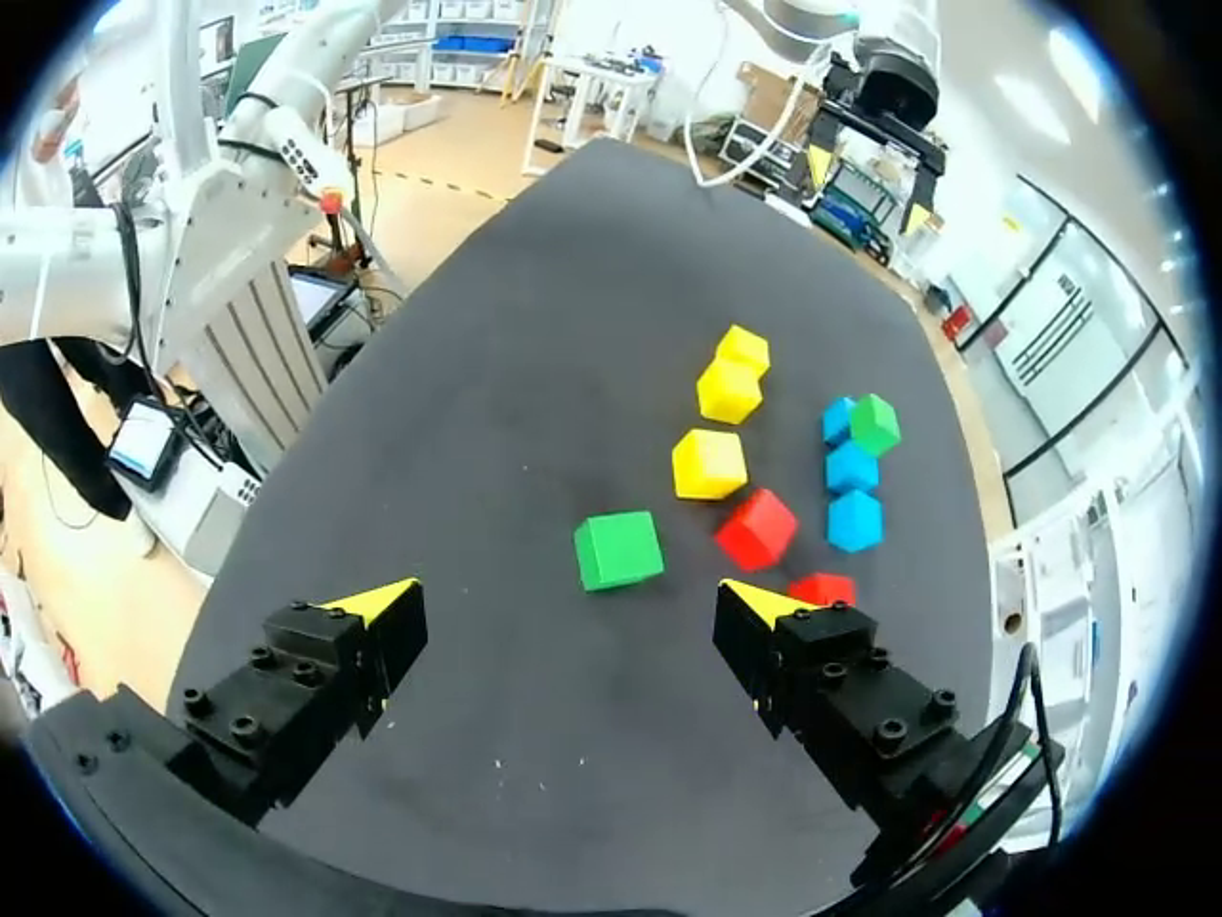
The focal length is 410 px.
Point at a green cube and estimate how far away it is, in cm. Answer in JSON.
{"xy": [617, 545], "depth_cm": 17.1}
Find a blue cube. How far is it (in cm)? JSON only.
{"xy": [854, 516], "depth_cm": 22.1}
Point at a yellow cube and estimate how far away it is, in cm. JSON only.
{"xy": [711, 463], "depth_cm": 20.7}
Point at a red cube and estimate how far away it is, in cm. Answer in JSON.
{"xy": [760, 526], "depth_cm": 19.5}
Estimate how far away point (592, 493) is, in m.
0.22
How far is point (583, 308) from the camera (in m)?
0.29
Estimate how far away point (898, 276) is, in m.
3.16
